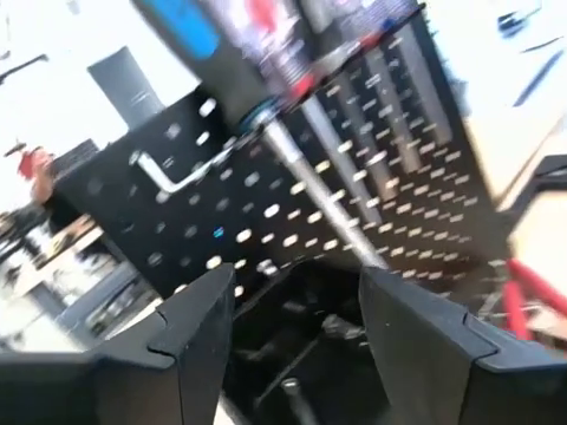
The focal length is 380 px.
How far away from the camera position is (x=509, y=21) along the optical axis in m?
3.659

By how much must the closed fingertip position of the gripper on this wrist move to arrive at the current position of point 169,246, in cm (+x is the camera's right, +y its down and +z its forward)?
(-6.9, -0.1, 10.4)

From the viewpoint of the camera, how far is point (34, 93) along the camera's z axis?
2.500 metres

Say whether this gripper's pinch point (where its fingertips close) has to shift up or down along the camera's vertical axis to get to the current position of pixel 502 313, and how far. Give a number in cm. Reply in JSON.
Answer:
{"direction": "down", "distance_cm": 7.8}

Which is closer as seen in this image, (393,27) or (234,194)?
(234,194)

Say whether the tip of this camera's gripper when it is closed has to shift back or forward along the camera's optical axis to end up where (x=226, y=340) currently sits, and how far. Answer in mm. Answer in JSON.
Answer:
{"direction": "back", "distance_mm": 21}

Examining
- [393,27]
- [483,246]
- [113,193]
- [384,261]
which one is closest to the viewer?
[113,193]

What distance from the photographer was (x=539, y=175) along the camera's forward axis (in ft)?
2.161

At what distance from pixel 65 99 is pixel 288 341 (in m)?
2.953

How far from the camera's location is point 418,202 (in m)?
0.321

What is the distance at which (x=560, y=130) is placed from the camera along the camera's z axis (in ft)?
2.552

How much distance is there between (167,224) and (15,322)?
299.9 cm

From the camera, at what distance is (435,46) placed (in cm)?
30.3

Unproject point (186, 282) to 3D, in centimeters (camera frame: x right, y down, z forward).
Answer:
(-5.7, 4.1, 22.2)

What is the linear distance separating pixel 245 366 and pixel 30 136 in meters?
2.912

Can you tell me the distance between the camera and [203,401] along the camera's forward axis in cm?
7.2

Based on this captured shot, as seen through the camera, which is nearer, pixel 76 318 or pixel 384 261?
pixel 384 261

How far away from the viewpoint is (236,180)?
0.763 feet

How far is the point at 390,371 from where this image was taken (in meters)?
0.088

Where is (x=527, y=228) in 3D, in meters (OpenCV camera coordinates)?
(0.372, 0.025, 0.600)

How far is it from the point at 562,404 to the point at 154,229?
0.635 feet

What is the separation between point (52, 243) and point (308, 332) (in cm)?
252.2

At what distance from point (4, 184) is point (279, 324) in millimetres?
2905

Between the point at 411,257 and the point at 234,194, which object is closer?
the point at 234,194

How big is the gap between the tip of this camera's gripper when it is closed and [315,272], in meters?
0.146

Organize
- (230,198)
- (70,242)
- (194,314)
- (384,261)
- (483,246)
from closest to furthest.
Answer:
(194,314), (230,198), (384,261), (483,246), (70,242)

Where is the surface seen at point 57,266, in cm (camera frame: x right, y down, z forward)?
(-135.9, 32.3, 221.3)
